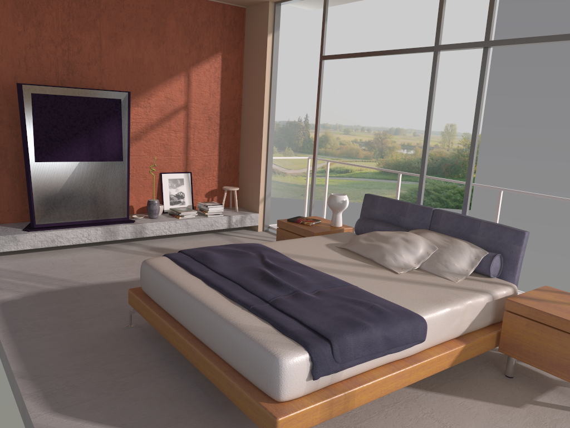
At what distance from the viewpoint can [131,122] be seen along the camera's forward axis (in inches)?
250

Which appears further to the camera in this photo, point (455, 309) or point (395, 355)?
point (455, 309)

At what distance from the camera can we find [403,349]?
9.34 ft

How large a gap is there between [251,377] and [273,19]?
538 cm

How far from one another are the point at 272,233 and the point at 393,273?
3573 millimetres

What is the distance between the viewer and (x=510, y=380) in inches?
133

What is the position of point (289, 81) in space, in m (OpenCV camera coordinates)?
(0.20, -6.23, 23.16)

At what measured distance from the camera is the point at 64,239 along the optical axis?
18.3 ft

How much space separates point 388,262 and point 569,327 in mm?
1289

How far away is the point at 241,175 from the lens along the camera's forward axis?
24.4ft

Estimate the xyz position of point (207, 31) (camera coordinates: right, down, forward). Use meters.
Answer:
(-1.06, -2.49, 6.74)

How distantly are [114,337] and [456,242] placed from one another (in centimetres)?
273

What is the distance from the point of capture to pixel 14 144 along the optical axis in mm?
5614

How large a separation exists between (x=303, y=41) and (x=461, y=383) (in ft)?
70.5

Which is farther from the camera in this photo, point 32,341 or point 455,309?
point 32,341

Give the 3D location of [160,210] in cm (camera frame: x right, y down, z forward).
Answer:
(-166, -4, 657)

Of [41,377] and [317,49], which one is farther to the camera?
[317,49]

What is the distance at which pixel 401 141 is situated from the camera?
2348 cm

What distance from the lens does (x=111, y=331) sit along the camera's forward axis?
3761 millimetres

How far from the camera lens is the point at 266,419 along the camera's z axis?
2.37 m

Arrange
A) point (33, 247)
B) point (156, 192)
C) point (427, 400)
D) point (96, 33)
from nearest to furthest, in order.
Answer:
point (427, 400), point (33, 247), point (96, 33), point (156, 192)

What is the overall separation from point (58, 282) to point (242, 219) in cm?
283

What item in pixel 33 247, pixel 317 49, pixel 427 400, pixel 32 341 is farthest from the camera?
pixel 317 49
